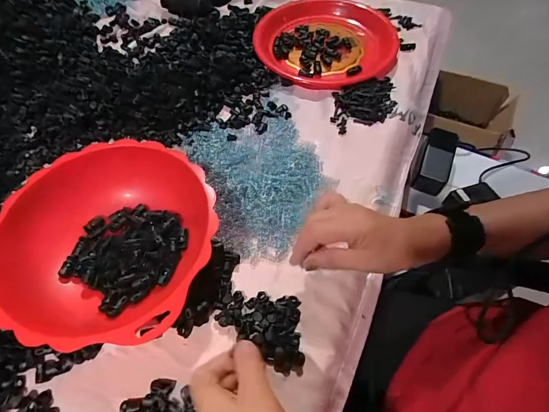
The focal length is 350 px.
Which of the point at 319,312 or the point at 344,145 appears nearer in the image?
the point at 319,312

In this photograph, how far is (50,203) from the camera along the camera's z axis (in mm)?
422

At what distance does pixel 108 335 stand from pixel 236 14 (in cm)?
65.6

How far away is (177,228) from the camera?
430 mm

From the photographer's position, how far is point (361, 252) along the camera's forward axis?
1.178 ft

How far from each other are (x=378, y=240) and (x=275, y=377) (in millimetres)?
175

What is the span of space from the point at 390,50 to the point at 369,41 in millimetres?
43

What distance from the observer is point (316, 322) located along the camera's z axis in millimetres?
396

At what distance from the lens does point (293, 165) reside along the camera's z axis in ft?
1.619

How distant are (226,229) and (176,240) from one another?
0.066m

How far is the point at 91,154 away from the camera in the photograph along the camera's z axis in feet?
1.423

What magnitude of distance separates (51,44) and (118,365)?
0.596m

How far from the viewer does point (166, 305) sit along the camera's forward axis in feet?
1.088

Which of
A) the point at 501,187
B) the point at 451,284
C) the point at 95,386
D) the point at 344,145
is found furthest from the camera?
the point at 501,187

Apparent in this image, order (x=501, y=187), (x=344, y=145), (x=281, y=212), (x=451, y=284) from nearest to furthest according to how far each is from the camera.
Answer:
(x=451, y=284) → (x=281, y=212) → (x=344, y=145) → (x=501, y=187)

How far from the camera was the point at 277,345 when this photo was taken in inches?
14.64

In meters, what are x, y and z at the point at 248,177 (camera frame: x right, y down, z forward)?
(-0.036, -0.040, 0.486)

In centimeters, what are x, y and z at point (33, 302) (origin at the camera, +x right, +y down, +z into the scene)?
(-25.5, 10.2, 36.1)

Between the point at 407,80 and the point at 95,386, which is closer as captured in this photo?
the point at 95,386

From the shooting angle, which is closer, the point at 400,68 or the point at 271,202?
the point at 271,202

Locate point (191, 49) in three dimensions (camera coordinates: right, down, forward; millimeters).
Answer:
(-155, -293, 646)

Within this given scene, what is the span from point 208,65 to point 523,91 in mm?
1085

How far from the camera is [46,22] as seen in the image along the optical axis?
65.9 centimetres
